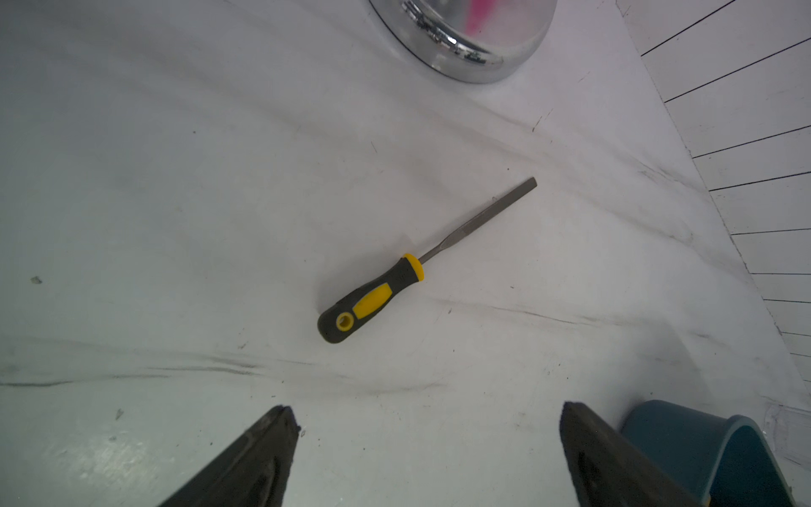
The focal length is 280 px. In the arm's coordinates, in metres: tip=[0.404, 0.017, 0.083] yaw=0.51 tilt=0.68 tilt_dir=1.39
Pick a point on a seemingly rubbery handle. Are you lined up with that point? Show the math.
Seemingly rubbery handle: pixel (372, 298)
Where the gripper would land, going straight down: (358, 356)
Offset right in the picture ≈ 0.002 m
Offset up in the picture ≈ 0.031 m
Picture right, in the arm's axes = (cos(yaw), sin(yaw)) = (cos(0.51), sin(0.51)) = (0.873, 0.488)
Picture up, in the arm's axes = (-sin(yaw), cos(yaw)) = (-0.488, 0.873)
Move = offset right * picture right + offset up * picture up = 0.002 * (0.873, 0.488) + 0.031 * (-0.488, 0.873) = (-0.013, 0.028) m
Target = tip + move = (0.404, 0.017) + (-0.013, 0.028) = (0.391, 0.045) m
Distance to move = sqrt((-0.013)^2 + 0.028^2) = 0.031 m
Lined up (within 0.02 m)? 0.031 >= 0.02, so no
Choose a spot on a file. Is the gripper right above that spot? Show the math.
File: pixel (410, 269)
Where the gripper would land, going straight down: (358, 356)
Offset right in the picture ≈ 0.025 m
Offset up in the picture ≈ 0.045 m
Picture right, in the arm's axes = (cos(yaw), sin(yaw)) = (cos(0.51), sin(0.51)) = (0.873, 0.488)
Picture up, in the arm's axes = (-sin(yaw), cos(yaw)) = (-0.488, 0.873)
Move = offset right * picture right + offset up * picture up = 0.025 * (0.873, 0.488) + 0.045 * (-0.488, 0.873) = (0.000, 0.051) m
Target = tip + move = (0.404, 0.017) + (0.000, 0.051) = (0.404, 0.068) m
Distance to move = sqrt(0.000^2 + 0.051^2) = 0.051 m
Lined up (within 0.02 m)? 0.051 >= 0.02, so no
